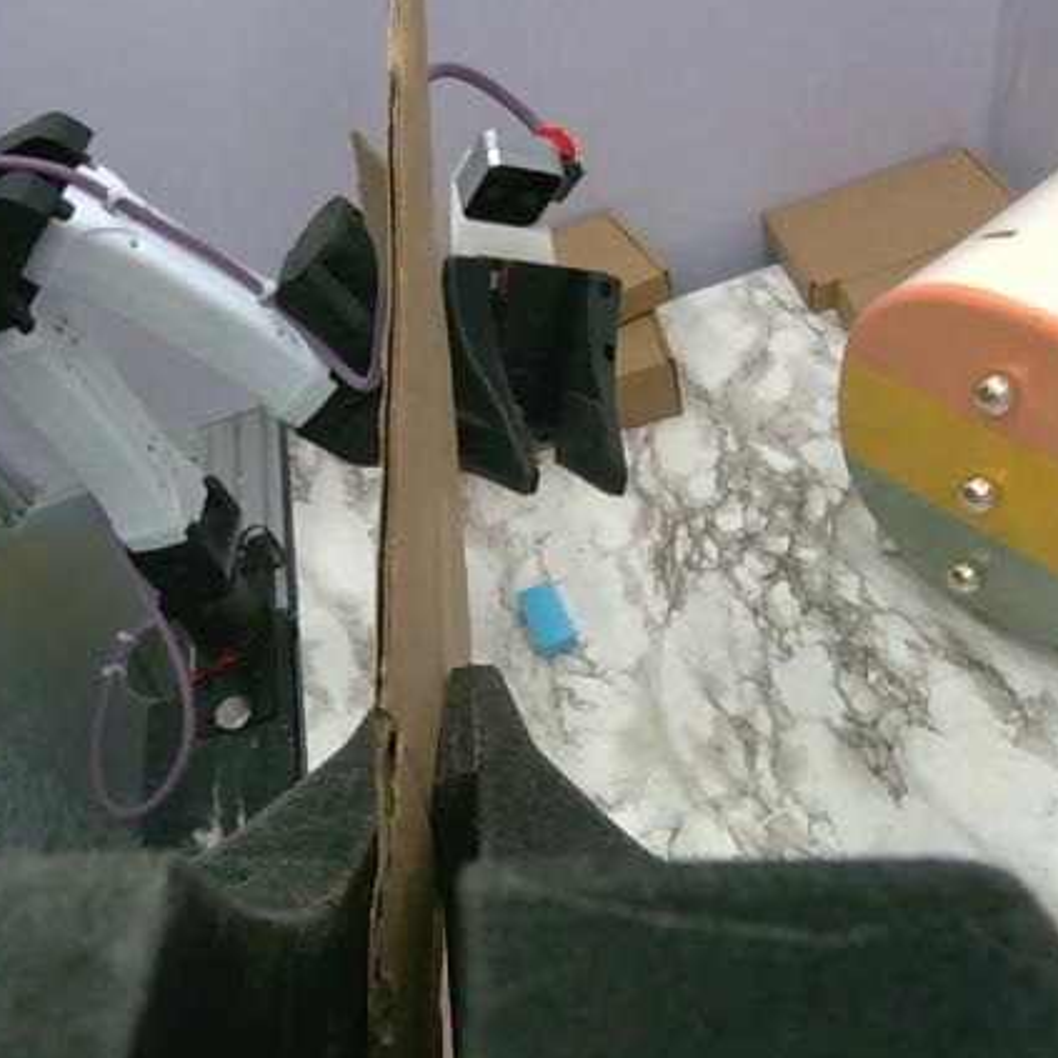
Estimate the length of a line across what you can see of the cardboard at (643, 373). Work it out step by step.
Actual span: about 8.8 cm
Opposite edges: (635, 321), (652, 422)
Apparent span = sqrt((652 - 635)^2 + (422 - 321)^2) = 102 px
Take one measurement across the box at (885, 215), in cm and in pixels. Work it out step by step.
Actual span: about 21.5 cm
Opposite edges: (786, 267), (986, 164)
Apparent span = sqrt((986 - 786)^2 + (267 - 164)^2) = 225 px
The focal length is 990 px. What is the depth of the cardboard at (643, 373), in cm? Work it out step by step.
Distance from the camera = focal length * actual span / apparent span = 990 * 8.8 / 102 = 85.4 cm
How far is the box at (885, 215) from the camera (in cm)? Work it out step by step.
Distance from the camera = focal length * actual span / apparent span = 990 * 21.5 / 225 = 94.6 cm
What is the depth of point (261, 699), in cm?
77.2
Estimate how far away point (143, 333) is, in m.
0.95
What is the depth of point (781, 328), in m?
0.89
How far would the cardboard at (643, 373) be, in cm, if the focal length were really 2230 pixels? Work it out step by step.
Distance from the camera = focal length * actual span / apparent span = 2230 * 8.8 / 102 = 192.4 cm
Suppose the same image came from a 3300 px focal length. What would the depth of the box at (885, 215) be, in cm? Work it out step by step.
Distance from the camera = focal length * actual span / apparent span = 3300 * 21.5 / 225 = 315.3 cm
